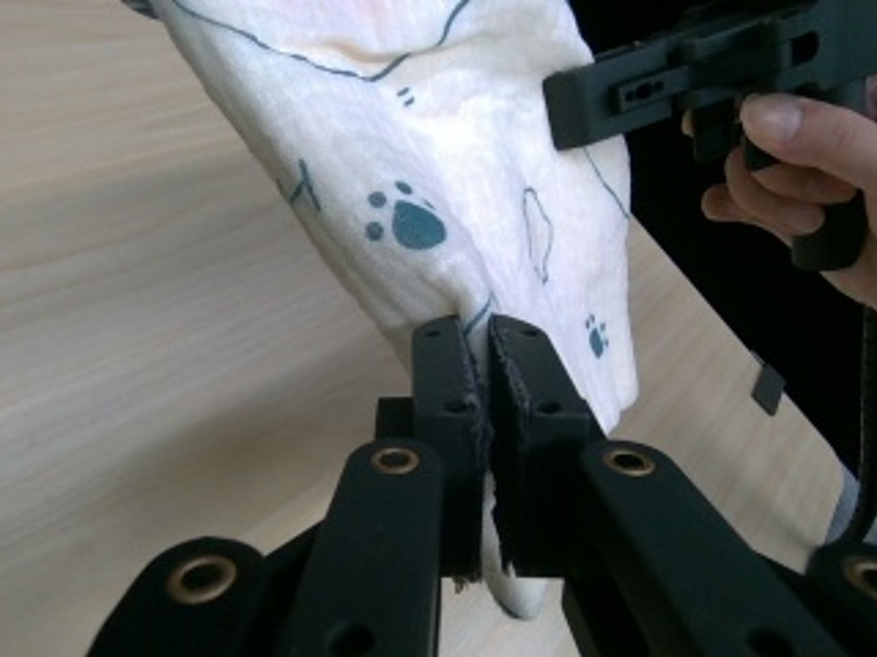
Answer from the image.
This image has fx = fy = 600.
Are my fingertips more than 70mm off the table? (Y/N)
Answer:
Y.
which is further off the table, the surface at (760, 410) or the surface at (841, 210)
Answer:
It's the surface at (841, 210).
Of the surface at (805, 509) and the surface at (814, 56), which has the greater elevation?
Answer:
It's the surface at (814, 56).
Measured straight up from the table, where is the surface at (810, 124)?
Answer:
Its height is 183mm.
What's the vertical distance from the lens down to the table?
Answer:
It's 239mm up.
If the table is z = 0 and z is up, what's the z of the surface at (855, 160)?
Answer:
It's 183mm up.
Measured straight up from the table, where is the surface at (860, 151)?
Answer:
It's 185mm up.
